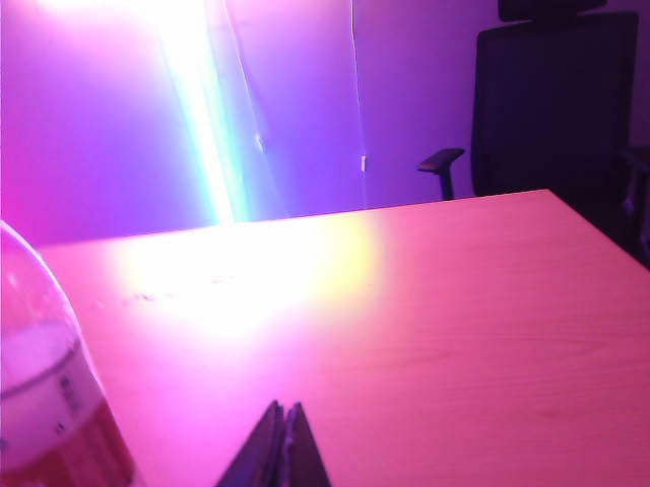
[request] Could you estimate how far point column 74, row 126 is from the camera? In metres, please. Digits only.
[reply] 1.88
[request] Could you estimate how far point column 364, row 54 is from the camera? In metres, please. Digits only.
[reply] 1.72
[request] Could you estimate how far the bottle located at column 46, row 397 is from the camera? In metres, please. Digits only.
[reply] 0.22
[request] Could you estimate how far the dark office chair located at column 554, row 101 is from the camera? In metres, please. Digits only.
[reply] 1.42
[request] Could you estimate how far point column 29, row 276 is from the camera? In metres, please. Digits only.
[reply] 0.20
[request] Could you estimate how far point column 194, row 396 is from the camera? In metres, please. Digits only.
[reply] 0.39
